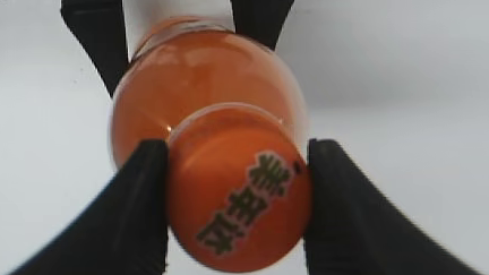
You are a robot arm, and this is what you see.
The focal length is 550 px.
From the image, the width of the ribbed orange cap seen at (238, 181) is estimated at 0.027 metres.
